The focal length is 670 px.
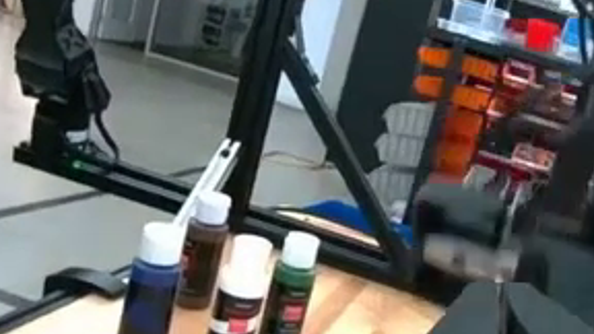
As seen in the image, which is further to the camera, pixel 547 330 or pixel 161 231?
pixel 161 231

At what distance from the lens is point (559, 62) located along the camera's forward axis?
2.250 metres

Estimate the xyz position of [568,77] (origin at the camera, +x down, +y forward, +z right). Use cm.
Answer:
(-32.0, 224.6, 94.9)

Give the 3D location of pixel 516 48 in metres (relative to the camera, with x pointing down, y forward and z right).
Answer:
(-0.442, 2.401, 0.810)

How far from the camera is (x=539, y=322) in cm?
8.3

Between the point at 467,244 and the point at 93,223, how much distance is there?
305.3 cm

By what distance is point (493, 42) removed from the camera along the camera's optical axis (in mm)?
2481

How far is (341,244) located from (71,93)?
0.369 m

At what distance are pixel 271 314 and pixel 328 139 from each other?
276 mm

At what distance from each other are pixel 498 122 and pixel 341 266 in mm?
1861

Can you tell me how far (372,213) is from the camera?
2.474 ft

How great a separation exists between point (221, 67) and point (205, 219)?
4497 millimetres

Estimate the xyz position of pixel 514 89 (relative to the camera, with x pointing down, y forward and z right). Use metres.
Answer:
(-0.290, 2.405, 0.804)

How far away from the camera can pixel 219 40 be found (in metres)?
4.961

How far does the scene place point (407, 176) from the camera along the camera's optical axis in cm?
284.8

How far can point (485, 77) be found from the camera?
2.541 meters

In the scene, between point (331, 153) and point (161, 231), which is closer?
point (161, 231)

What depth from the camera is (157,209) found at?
0.853 metres

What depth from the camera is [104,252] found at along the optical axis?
9.420ft

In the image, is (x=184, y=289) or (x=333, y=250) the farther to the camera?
(x=333, y=250)

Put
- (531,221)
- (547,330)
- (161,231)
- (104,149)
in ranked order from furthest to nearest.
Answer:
(104,149), (161,231), (531,221), (547,330)

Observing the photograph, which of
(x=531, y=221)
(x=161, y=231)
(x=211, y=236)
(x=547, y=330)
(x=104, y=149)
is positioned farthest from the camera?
(x=104, y=149)
